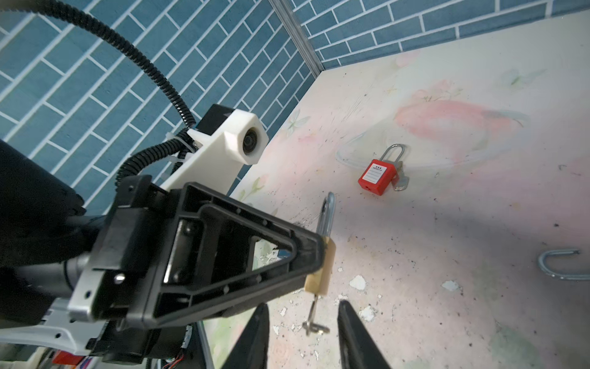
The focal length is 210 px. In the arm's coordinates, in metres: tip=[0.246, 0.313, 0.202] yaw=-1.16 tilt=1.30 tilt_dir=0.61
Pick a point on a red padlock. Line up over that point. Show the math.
Red padlock: pixel (379, 174)
Going straight down, the gripper lands at: (408, 362)
Gap right in the picture ≈ 0.040 m (measured in the arm's xy plane; from this camera angle, the point appears left of the landing spot)
Gap up in the picture ≈ 0.210 m
Picture right, in the arm's axes = (cos(yaw), sin(yaw)) = (cos(-1.16), sin(-1.16)) = (0.399, -0.917)
Picture up, in the arm's axes = (-sin(yaw), cos(yaw)) = (0.917, 0.399)
Move = gap right * picture right + gap up * picture up = 0.040 * (0.399, -0.917) + 0.210 * (0.917, 0.399) = (0.209, 0.047) m
New position = tip + move = (0.246, 0.313) + (0.209, 0.047) = (0.455, 0.360) m
Length of the move = sqrt(0.209^2 + 0.047^2) = 0.214 m
Lined up before the move (within 0.02 m)? 0.214 >= 0.02, so no
